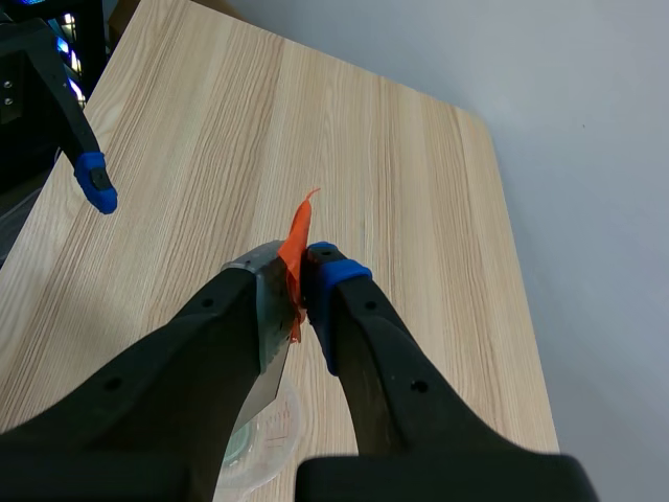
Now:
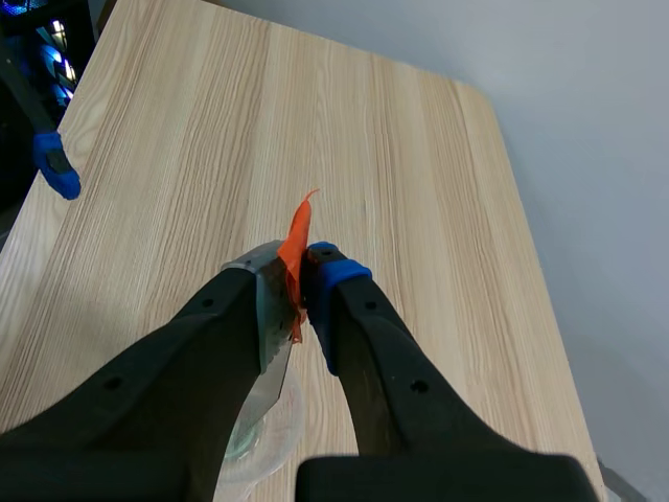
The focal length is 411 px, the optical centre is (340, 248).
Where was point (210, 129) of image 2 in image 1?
[221, 139]
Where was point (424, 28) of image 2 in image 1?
[431, 56]
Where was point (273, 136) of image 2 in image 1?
[281, 150]
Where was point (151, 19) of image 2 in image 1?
[169, 26]
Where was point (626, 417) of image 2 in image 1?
[595, 442]
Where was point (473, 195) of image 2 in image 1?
[466, 221]
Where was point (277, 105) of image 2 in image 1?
[286, 120]
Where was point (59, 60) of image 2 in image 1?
[65, 50]
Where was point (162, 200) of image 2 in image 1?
[171, 206]
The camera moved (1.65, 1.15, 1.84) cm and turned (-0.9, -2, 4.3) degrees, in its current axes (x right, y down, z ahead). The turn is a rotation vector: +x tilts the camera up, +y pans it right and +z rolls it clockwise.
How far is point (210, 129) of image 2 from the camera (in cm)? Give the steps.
In image 1: (221, 139)
Lens distortion: small
With the camera's turn undone = (221, 139) rotated by (0.9, 2, -4.3) degrees = (228, 142)
Disparity in x = 228 − 210 = 18 px
Pixels from centre = 228 − 340 = -112 px
Depth = (focal length × move right − pixels from centre × move ahead) ÷ disparity = (411 × 1.65 − (-112) × 1.84) ÷ 18 = (678.15 − (-206.08)) ÷ 18 = 884.23 ÷ 18 = 49.1 cm
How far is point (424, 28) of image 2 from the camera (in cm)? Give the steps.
In image 1: (431, 56)
Lens distortion: small
With the camera's turn undone = (431, 56) rotated by (0.9, 2, -4.3) degrees = (432, 40)
Disparity in y = 40 − 28 = 12 px
Pixels from centre = 40 − 248 = -208 px
Depth = (focal length × move down − pixels from centre × move ahead) ÷ disparity = (411 × 1.15 − (-208) × 1.84) ÷ 12 = (472.65 − (-382.72)) ÷ 12 = 855.37 ÷ 12 = 71.3 cm
